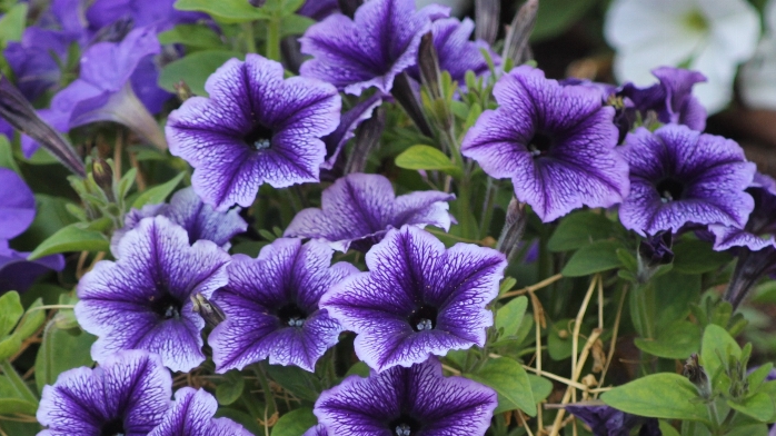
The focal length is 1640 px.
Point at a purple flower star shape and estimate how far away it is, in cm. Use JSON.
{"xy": [418, 298], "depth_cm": 53.2}
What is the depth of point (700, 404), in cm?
55.1
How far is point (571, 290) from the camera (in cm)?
64.4
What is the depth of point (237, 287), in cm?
54.8
